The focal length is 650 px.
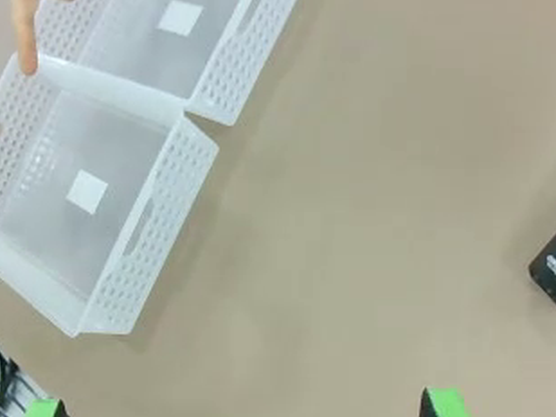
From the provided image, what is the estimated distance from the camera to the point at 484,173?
1.525ft

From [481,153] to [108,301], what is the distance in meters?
0.322

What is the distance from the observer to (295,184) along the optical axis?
54.1cm

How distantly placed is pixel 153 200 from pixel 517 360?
1.017 feet

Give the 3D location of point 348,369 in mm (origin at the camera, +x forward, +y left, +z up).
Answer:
(473, -53, -119)

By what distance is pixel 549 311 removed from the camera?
41.4 centimetres

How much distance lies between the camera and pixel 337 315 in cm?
48.9

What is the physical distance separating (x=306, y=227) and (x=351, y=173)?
56 mm

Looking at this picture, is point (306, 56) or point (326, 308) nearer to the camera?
point (326, 308)

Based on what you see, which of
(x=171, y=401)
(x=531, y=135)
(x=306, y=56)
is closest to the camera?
(x=531, y=135)

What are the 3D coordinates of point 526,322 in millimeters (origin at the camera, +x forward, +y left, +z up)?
(421, -170, -77)

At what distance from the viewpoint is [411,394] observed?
1.457 ft

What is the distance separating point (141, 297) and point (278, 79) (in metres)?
0.231

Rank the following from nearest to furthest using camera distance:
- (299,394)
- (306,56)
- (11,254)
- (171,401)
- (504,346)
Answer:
(504,346)
(299,394)
(171,401)
(306,56)
(11,254)

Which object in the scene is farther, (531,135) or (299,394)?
(299,394)

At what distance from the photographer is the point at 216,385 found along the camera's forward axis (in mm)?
522

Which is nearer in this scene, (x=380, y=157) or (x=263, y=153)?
(x=380, y=157)

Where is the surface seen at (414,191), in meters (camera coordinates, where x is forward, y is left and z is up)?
(0.488, -0.104, 0.013)

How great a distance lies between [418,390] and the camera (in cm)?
44.2

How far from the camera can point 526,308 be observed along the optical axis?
423 mm

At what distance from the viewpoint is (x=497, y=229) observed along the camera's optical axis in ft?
1.474

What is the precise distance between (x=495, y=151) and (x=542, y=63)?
80 millimetres

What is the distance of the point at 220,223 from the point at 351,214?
0.123 meters
